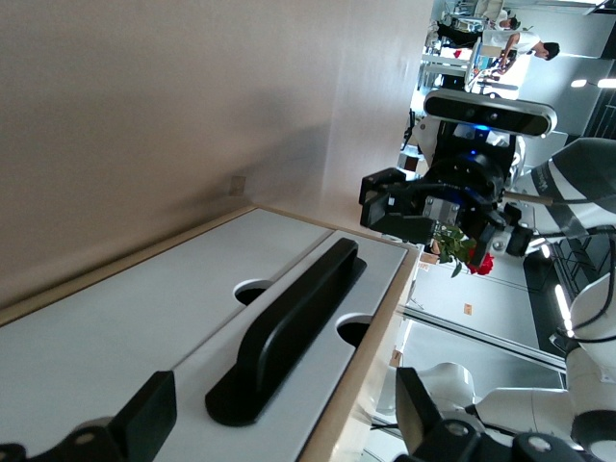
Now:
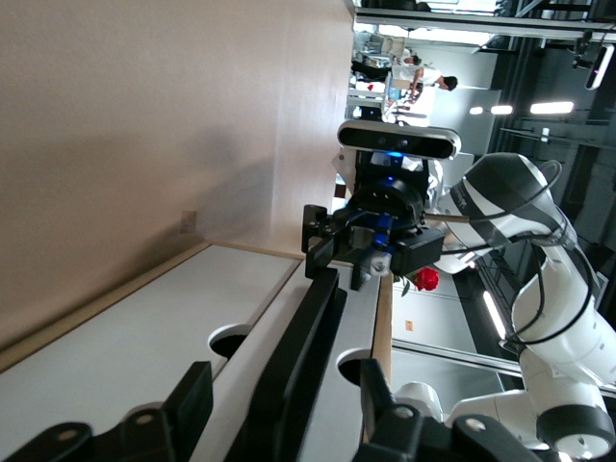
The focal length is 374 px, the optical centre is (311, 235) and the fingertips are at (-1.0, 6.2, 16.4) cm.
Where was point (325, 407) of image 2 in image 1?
[314, 356]
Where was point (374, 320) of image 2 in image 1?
[386, 290]
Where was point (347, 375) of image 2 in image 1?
[344, 335]
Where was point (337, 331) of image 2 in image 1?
[345, 296]
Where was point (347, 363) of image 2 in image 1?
[347, 325]
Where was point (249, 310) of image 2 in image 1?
[274, 269]
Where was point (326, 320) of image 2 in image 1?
[338, 286]
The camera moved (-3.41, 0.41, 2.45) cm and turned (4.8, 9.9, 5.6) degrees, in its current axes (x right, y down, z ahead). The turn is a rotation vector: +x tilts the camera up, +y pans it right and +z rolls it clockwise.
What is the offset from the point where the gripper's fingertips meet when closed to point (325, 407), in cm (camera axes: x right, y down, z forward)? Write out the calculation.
Match in image 1: (314, 356)
Lens distortion: small
With the camera's turn undone = (314, 356) rotated by (-4.8, -9.9, -5.6) degrees = (262, 396)
Disparity in x = 262 - 325 = -63 px
Pixels from centre = 262 - 311 = -49 px
Depth = (focal length * move right - pixels from centre * move ahead) / disparity = (374 * (-3.41) - (-49) * 2.45) / (-63) = (-1275.34 - (-120.05)) / (-63) = -1155.29 / (-63) = 18.3 cm
Right of the camera = (x - centre x) * depth / focal length = (325 - 311) * 18.3 / 374 = 0.7 cm
Down from the camera = (y - centre y) * depth / focal length = (407 - 235) * 18.3 / 374 = 8.4 cm
Offset = (right, down, depth) - fingertips = (0.7, 8.4, 18.3) - (-1.0, 6.2, 16.4) = (1.7, 2.2, 1.9) cm
Would the fingertips close on that exact spot? no
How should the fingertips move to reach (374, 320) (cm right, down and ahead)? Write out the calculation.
Match in image 1: (386, 290)
Lens distortion: small
With the camera's turn undone = (386, 290) rotated by (-4.8, -9.9, -5.6) degrees = (328, 317)
Disparity in x = 328 - 374 = -46 px
Pixels from centre = 328 - 311 = 17 px
Depth = (focal length * move right - pixels from centre * move ahead) / disparity = (374 * (-3.41) - 17 * 2.45) / (-46) = (-1275.34 - 41.65) / (-46) = -1316.99 / (-46) = 28.6 cm
Right of the camera = (x - centre x) * depth / focal length = (374 - 311) * 28.6 / 374 = 4.8 cm
Down from the camera = (y - centre y) * depth / focal length = (320 - 235) * 28.6 / 374 = 6.5 cm
Offset = (right, down, depth) - fingertips = (4.8, 6.5, 28.6) - (-1.0, 6.2, 16.4) = (5.8, 0.3, 12.2) cm
Would the fingertips close on that exact spot? no
